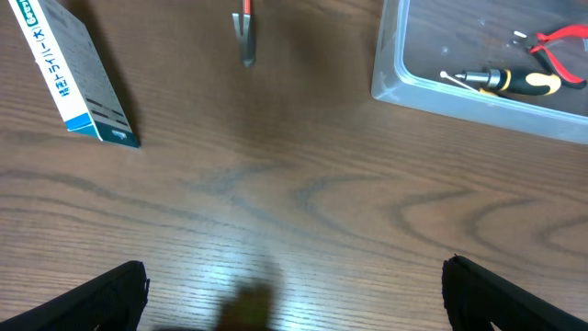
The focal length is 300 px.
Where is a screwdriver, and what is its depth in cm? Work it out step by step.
Pixel: (521, 82)
Edge pixels: (456, 74), (560, 86)
Span in pixels = sqrt((560 - 456)^2 + (86 - 74)^2) = 105 px
Physical span ≈ 12.2 cm
Depth = focal length * physical span / span in pixels = 300 * 12.2 / 105 = 34.9 cm
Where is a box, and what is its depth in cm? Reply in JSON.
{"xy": [56, 32], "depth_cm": 25.3}
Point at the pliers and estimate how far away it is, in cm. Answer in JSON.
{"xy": [534, 42], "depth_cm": 37.7}
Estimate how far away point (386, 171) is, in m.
0.344
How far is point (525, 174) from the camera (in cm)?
36.5
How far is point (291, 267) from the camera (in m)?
0.325
